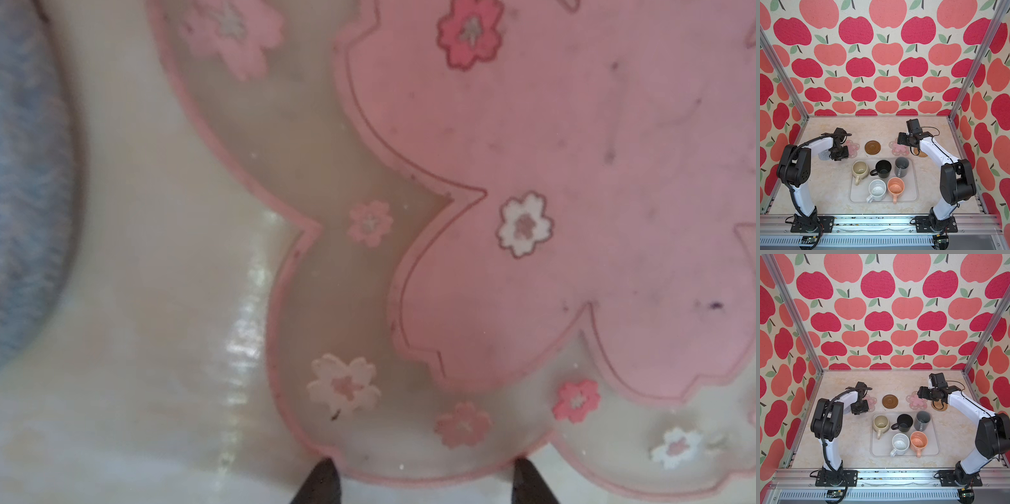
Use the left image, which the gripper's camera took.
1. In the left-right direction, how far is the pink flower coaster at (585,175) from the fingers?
29 mm right
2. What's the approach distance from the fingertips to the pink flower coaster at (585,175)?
11 mm
